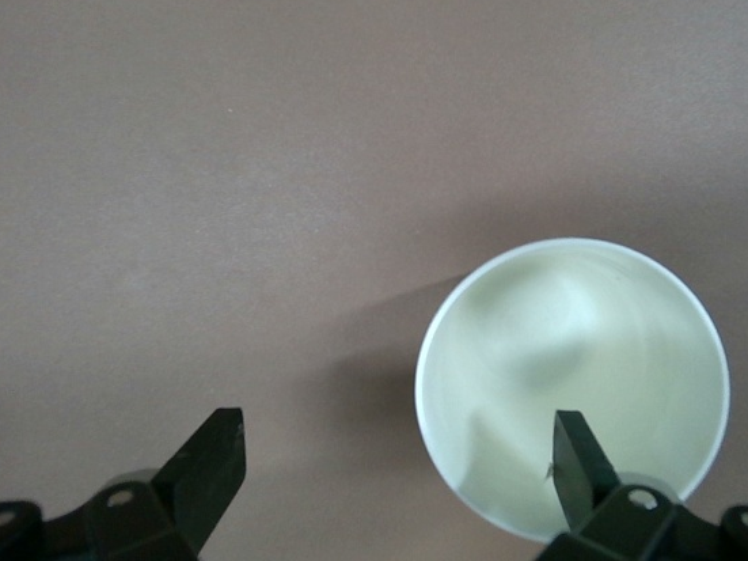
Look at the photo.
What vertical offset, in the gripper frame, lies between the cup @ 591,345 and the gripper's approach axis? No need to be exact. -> 19 millimeters up relative to the gripper axis.
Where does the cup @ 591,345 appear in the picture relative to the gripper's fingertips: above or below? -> The cup @ 591,345 appears above the gripper's fingertips in the picture.
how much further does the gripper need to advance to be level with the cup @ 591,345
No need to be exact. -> Close to 37 millimeters.
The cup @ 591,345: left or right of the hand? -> Looks like right.
